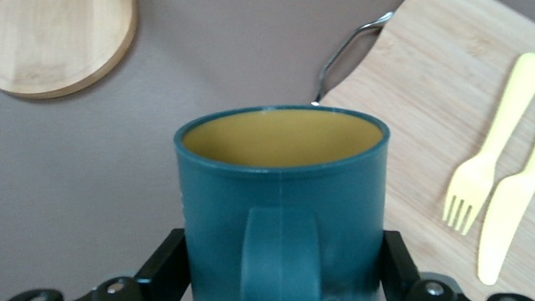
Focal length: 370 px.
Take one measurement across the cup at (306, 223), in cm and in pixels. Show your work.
Real span ≈ 6.6 cm
Edge pixels: (185, 223), (382, 223)
Apparent span = 382 − 185 = 197 px
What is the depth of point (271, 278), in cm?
8.8
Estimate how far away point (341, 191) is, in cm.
10.8
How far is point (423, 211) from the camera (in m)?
0.255
